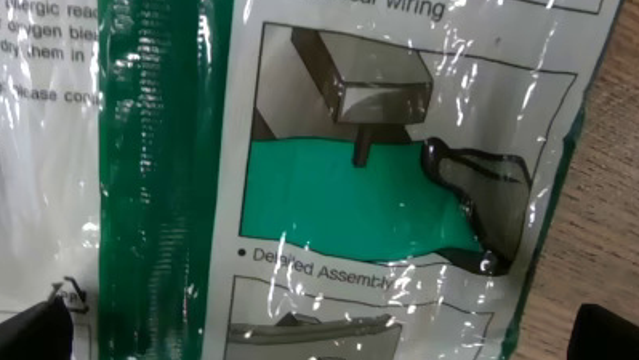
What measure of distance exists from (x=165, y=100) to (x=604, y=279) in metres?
0.10

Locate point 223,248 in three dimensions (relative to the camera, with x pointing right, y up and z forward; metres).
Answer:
(-0.017, -0.012, 0.094)

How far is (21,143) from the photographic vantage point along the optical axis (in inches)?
3.38

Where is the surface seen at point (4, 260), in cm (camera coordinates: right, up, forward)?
(-5.6, -1.4, 9.3)

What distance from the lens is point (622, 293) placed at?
0.375 feet

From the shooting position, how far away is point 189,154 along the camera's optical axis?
86 millimetres

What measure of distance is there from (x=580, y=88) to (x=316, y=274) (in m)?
0.06

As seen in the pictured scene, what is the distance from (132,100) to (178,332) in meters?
0.05

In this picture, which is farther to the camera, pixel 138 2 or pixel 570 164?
pixel 570 164

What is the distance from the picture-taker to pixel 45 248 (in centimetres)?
9.3

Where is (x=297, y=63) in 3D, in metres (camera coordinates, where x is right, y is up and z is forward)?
(-0.003, 0.018, 0.080)

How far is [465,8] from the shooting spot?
7.9 centimetres

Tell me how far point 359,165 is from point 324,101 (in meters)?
0.01

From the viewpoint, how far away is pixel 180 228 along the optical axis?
0.09 m

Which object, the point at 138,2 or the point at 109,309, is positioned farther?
the point at 109,309

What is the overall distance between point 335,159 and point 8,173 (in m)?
0.06

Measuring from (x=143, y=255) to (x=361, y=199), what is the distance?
40mm

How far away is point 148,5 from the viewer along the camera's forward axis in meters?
0.08

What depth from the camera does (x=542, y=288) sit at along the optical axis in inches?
4.47

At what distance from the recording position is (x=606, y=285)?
113mm
